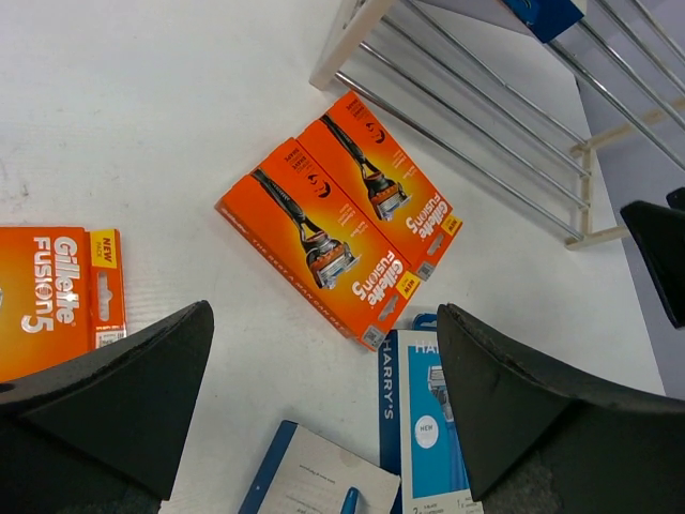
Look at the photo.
Q1. In the real world, how long is the orange box seen at [348, 141]?
(A) 10 cm (B) 19 cm (C) 37 cm (D) 5 cm
A1. (B) 19 cm

Q2. Could you estimate how far the orange box seen at [348, 141] is from the camera?
(A) 26 cm (B) 16 cm (C) 9 cm (D) 43 cm
A2. (D) 43 cm

